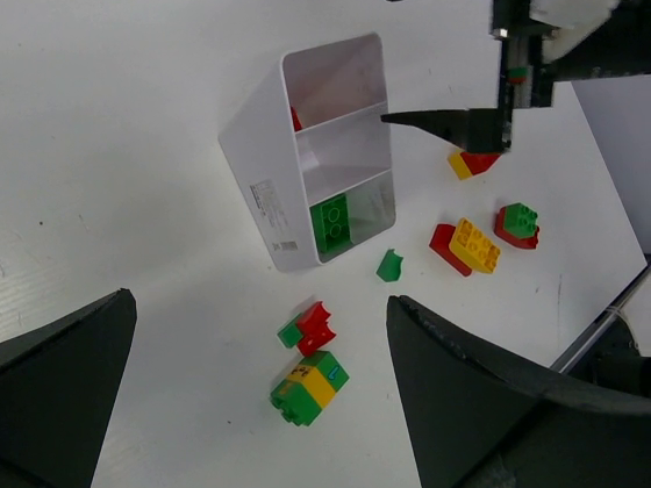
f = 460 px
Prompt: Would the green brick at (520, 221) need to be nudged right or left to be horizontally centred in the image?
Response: Left

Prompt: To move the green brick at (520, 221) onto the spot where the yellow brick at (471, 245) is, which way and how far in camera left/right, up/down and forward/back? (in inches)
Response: Left: 3.0 inches; down: 1.1 inches; back: 1.8 inches

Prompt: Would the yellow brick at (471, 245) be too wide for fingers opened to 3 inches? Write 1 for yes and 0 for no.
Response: 0

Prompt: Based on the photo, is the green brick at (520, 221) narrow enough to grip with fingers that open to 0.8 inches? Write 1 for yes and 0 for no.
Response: 0

